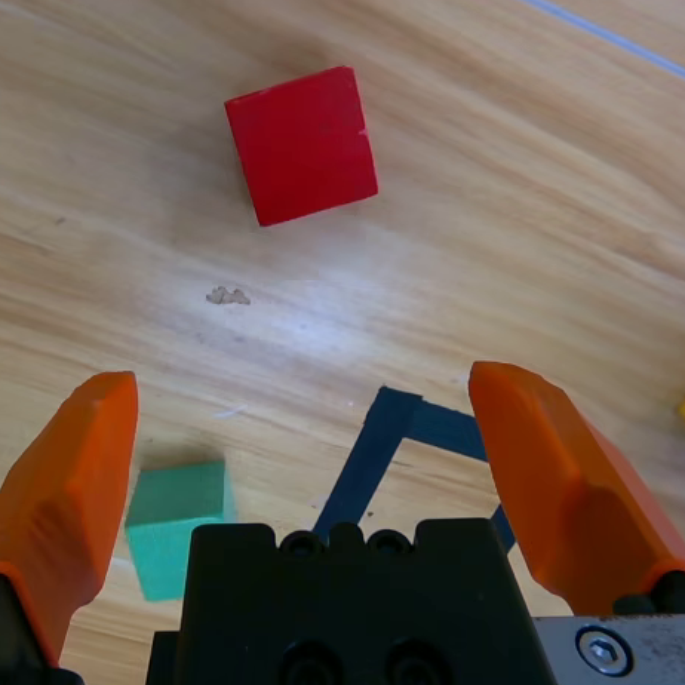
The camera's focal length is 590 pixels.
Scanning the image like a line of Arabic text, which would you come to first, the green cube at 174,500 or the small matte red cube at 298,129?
the small matte red cube
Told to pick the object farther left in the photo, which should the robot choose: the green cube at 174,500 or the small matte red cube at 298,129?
the green cube
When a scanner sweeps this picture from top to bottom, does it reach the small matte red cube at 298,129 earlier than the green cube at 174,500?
yes
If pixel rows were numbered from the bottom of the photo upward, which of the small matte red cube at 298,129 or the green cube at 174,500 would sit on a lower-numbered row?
the green cube
